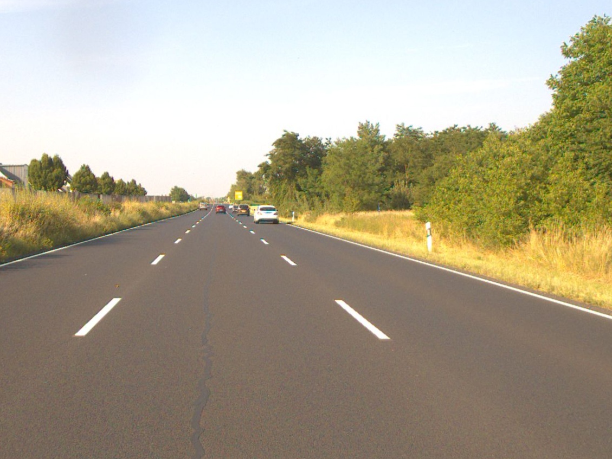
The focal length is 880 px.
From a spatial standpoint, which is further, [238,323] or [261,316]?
[261,316]

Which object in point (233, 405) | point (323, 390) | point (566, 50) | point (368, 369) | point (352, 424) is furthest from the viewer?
point (566, 50)

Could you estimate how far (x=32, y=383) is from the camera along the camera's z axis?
24.1 ft

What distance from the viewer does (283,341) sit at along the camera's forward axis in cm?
988

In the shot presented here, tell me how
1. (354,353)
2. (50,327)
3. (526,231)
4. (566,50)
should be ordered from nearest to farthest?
(354,353), (50,327), (526,231), (566,50)

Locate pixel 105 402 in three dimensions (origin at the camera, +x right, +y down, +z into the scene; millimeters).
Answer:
(-1543, 1269, 6683)

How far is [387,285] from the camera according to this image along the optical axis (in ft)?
56.0

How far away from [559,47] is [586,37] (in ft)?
7.25

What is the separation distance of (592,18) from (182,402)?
135 feet

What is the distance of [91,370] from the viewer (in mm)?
7964

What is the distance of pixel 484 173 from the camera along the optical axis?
1576 inches

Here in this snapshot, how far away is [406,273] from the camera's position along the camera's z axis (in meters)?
19.8

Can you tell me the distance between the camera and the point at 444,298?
48.4 ft

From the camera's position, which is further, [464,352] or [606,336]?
[606,336]

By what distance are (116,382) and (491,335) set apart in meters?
5.08

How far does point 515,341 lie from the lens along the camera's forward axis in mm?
10177

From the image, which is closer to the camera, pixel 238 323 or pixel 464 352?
pixel 464 352

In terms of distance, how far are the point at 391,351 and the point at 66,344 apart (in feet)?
11.4

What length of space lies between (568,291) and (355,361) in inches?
319

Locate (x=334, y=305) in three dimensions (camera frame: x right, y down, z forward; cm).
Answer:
(42, 109, 1325)

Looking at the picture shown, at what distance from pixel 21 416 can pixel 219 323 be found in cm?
510

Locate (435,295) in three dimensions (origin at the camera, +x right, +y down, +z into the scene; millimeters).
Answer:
(2219, 1075, 15308)

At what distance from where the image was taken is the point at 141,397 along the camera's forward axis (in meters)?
6.85
